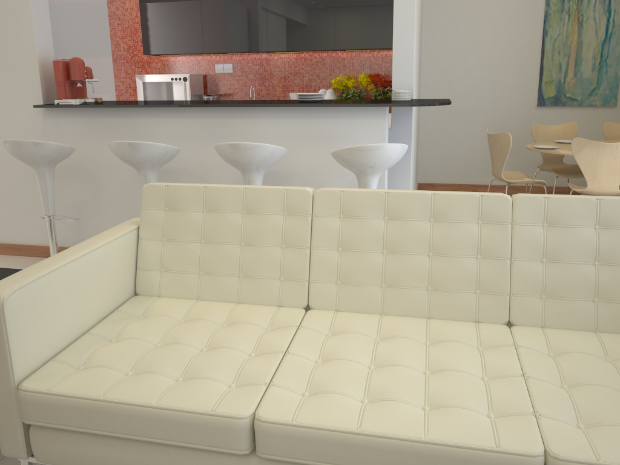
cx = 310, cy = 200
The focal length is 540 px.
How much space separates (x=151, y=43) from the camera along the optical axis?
6.62m

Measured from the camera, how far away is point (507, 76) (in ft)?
20.2

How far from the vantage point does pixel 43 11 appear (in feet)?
13.0

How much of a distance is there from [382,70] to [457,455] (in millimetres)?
5532

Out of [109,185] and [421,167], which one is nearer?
[109,185]

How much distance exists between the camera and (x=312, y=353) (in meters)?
1.88

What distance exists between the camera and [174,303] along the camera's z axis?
227 centimetres

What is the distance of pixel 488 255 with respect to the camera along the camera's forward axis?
2.07 meters

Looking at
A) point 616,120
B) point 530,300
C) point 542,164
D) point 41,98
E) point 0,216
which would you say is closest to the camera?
point 530,300

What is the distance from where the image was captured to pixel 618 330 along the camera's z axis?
1949 millimetres

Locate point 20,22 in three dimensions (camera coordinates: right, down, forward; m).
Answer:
(-2.11, -1.30, 3.90)

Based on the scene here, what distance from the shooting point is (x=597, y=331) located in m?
1.96

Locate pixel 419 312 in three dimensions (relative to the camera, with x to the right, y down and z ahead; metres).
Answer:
(0.43, 0.44, 2.10)

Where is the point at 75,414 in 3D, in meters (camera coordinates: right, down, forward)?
(-0.72, 0.65, 1.64)

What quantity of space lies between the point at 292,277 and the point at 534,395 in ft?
3.30

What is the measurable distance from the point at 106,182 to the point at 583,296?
10.8ft

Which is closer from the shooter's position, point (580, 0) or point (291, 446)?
point (291, 446)

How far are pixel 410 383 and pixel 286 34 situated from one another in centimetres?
525

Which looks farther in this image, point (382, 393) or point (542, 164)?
point (542, 164)

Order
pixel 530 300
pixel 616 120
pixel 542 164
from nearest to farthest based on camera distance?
pixel 530 300
pixel 542 164
pixel 616 120

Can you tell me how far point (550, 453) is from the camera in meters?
1.36

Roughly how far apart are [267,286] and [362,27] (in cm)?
451

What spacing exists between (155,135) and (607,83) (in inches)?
194
